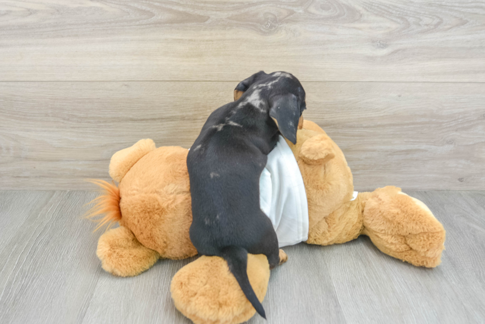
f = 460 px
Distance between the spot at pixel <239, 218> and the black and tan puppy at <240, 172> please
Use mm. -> 56 millimetres
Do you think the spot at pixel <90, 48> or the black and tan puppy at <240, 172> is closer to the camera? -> the black and tan puppy at <240, 172>
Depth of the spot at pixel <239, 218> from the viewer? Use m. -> 0.541 metres
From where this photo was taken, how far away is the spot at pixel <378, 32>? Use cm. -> 71.7 centimetres
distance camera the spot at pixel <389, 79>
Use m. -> 0.747 metres
